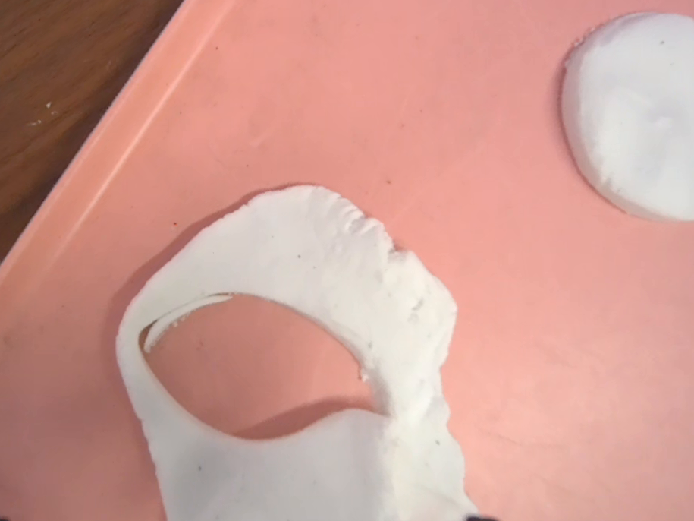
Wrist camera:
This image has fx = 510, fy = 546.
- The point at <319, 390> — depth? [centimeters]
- 16.3 cm
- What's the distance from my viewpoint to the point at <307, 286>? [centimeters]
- 15.7 cm
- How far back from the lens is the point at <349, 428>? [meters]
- 0.161 m
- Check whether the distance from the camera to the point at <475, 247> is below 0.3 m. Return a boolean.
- true
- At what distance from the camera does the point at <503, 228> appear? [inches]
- 7.0 in
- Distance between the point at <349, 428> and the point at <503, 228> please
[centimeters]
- 7.6 cm
